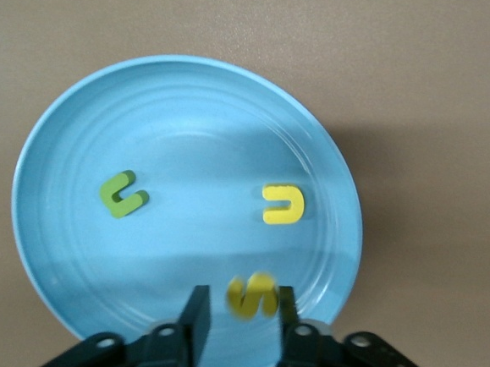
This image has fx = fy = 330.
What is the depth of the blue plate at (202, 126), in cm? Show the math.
Actual size ≈ 19.3 cm
Opposite edges: (20, 156), (358, 269)
Size in the image = √((358 − 20)² + (269 − 156)²) = 356 px
Distance from the camera = focal length × actual size ÷ size in the image = 330 × 19.3 ÷ 356 = 17.9 cm
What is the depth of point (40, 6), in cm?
17.9
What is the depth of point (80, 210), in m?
0.200
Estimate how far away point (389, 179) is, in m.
0.193
